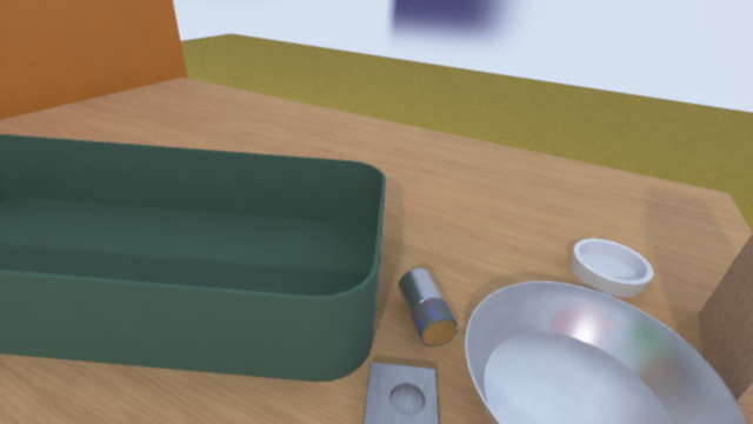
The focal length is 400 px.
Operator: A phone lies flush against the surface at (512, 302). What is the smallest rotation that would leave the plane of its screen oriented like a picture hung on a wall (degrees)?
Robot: 25°
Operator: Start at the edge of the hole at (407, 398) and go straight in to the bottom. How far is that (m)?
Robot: 0.005 m
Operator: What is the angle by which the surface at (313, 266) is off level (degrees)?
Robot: 0°
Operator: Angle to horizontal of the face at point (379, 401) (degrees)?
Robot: 0°
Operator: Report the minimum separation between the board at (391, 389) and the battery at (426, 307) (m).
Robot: 0.020 m
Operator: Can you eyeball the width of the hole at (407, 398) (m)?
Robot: 0.020 m
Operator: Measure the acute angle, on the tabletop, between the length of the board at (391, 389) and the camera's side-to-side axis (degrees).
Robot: 85°
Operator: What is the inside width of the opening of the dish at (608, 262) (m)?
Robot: 0.051 m
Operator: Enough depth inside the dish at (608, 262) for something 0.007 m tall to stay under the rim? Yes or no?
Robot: yes
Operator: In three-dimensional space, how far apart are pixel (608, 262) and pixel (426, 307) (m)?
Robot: 0.194 m
